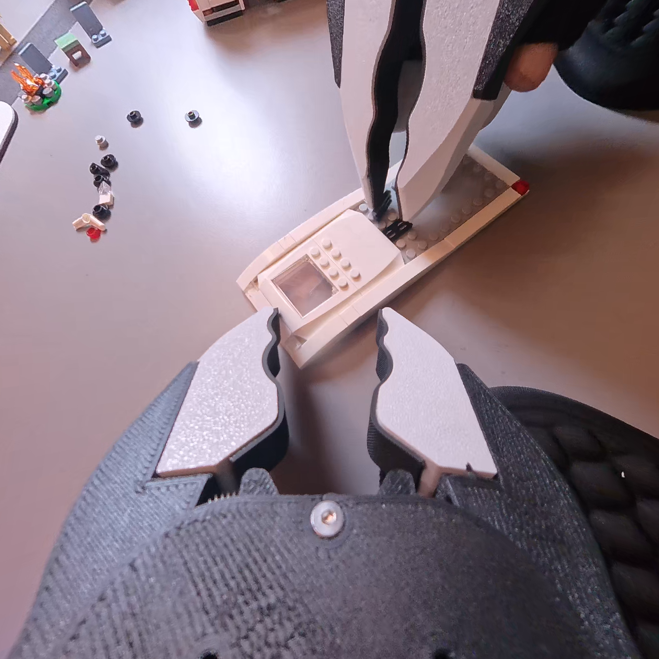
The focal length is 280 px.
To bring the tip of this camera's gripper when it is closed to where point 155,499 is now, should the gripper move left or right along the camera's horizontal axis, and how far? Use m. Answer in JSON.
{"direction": "left", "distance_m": 0.035}

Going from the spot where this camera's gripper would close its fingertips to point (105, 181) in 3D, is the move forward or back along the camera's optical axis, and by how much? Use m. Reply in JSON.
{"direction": "forward", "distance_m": 0.054}

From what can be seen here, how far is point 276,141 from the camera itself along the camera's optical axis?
19.5 centimetres

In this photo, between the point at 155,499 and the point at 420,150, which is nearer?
the point at 155,499

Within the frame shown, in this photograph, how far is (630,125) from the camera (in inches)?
6.49

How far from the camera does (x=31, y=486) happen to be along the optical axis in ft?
0.470

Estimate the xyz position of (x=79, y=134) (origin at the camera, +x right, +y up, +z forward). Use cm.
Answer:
(-19.9, 15.5, 22.0)

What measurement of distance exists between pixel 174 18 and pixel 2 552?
0.410m

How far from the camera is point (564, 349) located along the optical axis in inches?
5.27

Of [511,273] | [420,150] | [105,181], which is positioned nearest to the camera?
[420,150]

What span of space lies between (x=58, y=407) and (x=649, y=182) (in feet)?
1.154

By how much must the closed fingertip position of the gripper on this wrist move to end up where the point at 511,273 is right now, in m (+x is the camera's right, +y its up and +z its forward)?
(0.098, 0.021, 0.004)

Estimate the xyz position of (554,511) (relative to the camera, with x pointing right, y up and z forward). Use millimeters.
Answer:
(45, -36, 55)

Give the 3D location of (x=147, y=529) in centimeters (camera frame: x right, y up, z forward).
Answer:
(-3.4, -3.7, 5.1)

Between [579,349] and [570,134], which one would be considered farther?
[570,134]

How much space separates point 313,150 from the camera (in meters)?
0.189

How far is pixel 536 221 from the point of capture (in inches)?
6.09

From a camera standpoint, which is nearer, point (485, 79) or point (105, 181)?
point (485, 79)

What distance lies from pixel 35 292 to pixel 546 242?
311 mm

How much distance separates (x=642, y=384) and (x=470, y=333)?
0.075 m

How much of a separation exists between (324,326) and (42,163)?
0.868 ft

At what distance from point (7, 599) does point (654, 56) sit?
1.427ft

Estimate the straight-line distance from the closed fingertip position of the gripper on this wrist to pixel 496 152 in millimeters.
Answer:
146

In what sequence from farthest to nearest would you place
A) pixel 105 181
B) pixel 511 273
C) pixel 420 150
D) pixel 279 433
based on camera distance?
pixel 105 181, pixel 511 273, pixel 420 150, pixel 279 433

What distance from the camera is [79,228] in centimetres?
19.1

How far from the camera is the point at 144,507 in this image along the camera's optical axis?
0.179 ft

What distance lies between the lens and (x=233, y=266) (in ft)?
0.555
